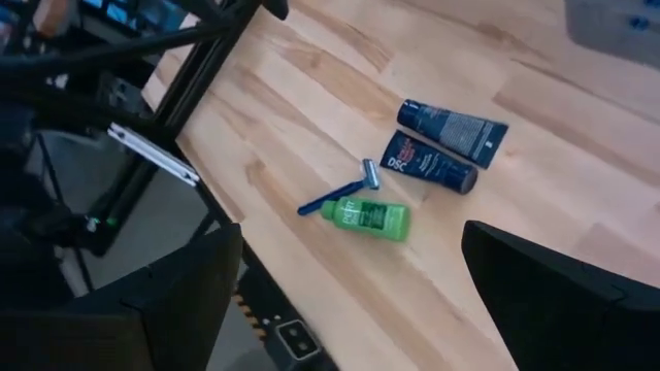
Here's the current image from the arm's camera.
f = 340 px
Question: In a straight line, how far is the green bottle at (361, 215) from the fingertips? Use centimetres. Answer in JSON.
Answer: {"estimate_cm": 24.6}

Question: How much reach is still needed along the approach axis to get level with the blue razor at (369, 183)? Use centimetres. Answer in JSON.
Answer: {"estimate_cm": 24.8}

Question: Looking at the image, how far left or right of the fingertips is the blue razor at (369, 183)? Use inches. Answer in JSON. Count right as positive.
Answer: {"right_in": 1.3}

